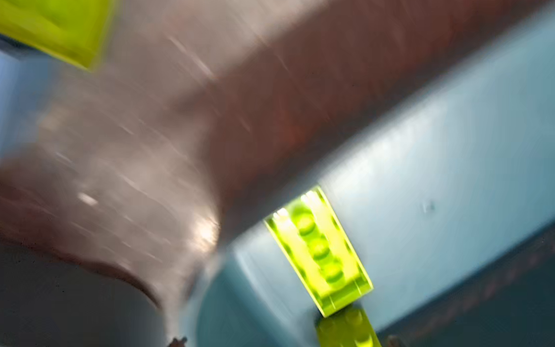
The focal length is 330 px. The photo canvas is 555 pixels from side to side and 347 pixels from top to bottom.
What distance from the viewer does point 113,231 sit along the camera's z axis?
0.173 meters

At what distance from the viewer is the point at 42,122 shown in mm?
152

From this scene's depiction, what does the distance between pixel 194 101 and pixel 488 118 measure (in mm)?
151

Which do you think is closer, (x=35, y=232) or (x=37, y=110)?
(x=37, y=110)

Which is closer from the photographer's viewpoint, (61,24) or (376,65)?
(61,24)

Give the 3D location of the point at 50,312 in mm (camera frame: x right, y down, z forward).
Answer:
(-89, 51, 134)

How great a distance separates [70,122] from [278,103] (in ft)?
0.312

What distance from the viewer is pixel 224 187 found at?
172mm

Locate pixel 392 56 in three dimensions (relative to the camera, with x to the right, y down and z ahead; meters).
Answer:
(0.056, -0.053, 0.160)

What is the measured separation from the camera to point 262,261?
18.5 centimetres

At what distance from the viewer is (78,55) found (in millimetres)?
133

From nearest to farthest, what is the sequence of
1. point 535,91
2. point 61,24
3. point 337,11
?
point 61,24
point 337,11
point 535,91

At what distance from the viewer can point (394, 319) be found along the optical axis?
21.0 centimetres

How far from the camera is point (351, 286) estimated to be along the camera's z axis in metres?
0.183

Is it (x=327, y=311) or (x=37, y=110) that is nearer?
(x=37, y=110)

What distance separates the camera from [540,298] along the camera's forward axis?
188 mm

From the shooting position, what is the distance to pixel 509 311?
192 millimetres

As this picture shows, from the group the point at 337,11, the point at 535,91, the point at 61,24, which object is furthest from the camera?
the point at 535,91

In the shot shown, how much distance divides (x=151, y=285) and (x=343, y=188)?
0.379 ft

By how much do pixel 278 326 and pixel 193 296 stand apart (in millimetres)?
101

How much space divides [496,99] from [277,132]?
11.5 cm

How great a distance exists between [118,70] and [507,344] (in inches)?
9.41

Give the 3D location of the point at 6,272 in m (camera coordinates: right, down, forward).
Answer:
(-0.113, 0.038, 0.142)
